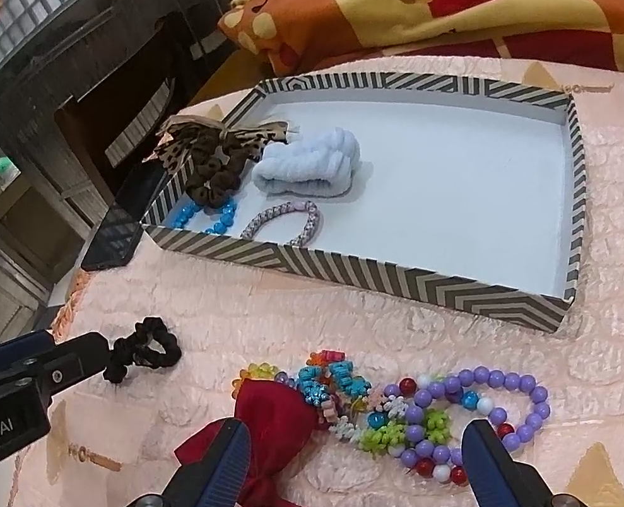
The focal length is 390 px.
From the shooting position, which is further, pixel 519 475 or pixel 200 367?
pixel 200 367

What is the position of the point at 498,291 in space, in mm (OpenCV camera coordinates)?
(94, 17, 181)

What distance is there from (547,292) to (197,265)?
0.847 ft

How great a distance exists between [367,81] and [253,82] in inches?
9.61

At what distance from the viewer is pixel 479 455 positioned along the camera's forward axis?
8.7cm

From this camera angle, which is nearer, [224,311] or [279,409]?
[279,409]

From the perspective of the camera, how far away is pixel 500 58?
369 millimetres

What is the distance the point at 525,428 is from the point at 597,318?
0.289 feet

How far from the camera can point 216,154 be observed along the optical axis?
0.354 metres

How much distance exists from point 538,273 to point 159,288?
0.930 feet

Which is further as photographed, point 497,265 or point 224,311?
point 224,311

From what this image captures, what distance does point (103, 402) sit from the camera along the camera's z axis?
0.841ft

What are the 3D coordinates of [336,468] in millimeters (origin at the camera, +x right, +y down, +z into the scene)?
(11, 111, 181)

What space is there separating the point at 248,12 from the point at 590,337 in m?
0.494

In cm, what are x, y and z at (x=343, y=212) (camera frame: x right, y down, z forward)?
(2.3, -3.1, 29.3)

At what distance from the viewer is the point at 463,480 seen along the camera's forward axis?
0.153 m

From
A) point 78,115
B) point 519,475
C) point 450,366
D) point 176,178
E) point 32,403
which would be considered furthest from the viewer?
point 78,115

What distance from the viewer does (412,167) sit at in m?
0.303

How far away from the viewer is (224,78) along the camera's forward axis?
60.2 cm

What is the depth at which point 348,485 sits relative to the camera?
0.568 ft

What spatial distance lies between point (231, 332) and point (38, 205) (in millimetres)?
2022

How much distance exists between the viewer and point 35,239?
1724mm

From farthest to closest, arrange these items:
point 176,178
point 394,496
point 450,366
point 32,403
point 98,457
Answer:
point 176,178, point 98,457, point 450,366, point 394,496, point 32,403
